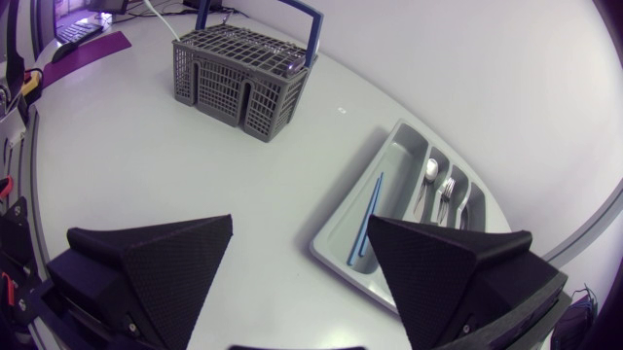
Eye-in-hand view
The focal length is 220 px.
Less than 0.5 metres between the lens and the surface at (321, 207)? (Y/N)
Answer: Y
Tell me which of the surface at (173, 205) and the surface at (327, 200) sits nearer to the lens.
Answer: the surface at (173, 205)
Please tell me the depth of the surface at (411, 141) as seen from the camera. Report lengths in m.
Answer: 0.449 metres
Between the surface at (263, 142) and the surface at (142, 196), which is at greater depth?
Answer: the surface at (263, 142)
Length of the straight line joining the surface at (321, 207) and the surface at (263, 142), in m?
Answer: 0.140 metres
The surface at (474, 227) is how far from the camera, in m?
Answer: 0.346 metres
